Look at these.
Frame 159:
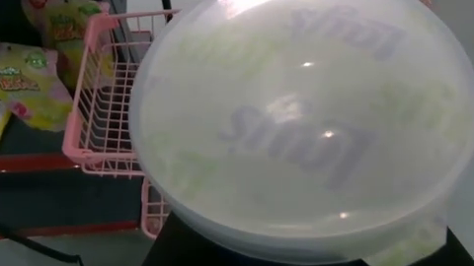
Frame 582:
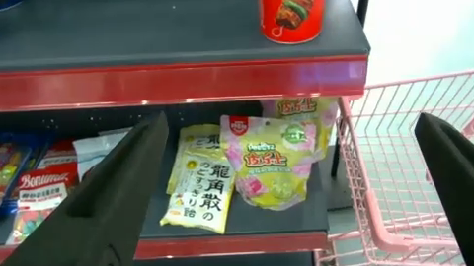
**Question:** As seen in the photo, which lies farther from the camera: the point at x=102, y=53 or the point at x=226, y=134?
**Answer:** The point at x=226, y=134, by depth.

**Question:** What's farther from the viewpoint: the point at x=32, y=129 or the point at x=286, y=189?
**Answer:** The point at x=32, y=129 is more distant.

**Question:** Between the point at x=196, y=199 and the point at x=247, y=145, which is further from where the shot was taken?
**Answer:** It's the point at x=196, y=199.

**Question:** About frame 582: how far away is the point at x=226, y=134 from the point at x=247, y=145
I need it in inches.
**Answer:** Roughly 1.7 in.

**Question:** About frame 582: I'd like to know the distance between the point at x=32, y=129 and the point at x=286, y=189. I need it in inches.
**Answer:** It's about 25.7 in.

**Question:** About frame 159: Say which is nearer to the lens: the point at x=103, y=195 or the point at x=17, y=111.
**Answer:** That would be the point at x=17, y=111.

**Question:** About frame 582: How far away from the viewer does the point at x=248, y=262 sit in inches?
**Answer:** About 38.0 in from the camera.

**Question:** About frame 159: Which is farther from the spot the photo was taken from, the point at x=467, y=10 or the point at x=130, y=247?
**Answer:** The point at x=467, y=10 is more distant.

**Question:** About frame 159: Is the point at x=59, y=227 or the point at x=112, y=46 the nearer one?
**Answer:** That's the point at x=112, y=46.

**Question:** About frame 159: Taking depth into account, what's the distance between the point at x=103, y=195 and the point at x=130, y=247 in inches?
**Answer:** ~8.2 in

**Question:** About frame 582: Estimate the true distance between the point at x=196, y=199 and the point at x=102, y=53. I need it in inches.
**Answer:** It's about 15.5 in.

